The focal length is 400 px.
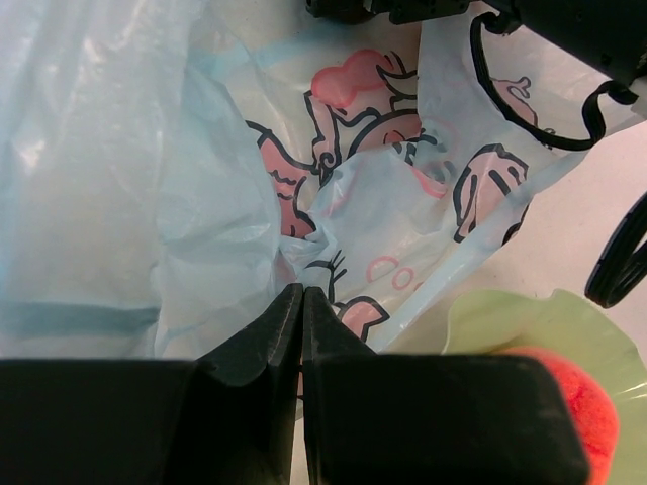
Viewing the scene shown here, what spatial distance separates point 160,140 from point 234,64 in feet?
0.257

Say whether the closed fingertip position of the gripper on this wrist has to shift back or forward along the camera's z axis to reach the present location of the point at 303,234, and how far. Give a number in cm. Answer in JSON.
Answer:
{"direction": "forward", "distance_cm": 9.2}

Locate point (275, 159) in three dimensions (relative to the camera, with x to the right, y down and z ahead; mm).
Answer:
(-28, -57, 253)

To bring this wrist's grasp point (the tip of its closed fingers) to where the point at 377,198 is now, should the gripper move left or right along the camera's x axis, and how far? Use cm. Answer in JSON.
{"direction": "right", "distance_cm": 4.0}

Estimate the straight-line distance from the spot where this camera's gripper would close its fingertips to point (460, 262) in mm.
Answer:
109

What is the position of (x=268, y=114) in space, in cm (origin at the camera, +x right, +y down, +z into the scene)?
(-3.4, -8.9, 26.1)

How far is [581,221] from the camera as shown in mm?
351

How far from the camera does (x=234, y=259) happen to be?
0.221m

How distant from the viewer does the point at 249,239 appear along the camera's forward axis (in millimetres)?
224

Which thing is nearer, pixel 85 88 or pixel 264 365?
pixel 264 365

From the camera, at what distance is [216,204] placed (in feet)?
0.740

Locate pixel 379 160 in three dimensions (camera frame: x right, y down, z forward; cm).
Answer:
(3.7, -5.5, 24.4)

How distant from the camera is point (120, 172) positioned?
0.708 ft

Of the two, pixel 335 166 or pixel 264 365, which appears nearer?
pixel 264 365

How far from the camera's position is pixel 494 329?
0.221m

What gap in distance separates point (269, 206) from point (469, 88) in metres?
0.138

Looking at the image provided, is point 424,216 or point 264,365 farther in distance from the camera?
point 424,216

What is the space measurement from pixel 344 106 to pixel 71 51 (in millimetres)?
164

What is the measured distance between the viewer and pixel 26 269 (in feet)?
0.619

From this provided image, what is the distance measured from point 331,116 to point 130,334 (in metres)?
0.183

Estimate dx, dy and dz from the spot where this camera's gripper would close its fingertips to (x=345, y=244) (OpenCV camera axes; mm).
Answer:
(21, -20, 80)

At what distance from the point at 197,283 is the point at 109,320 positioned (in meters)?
0.047

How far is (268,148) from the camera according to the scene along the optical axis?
25.3 centimetres

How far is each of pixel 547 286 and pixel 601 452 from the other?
0.146 meters

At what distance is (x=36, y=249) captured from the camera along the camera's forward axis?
0.193 m
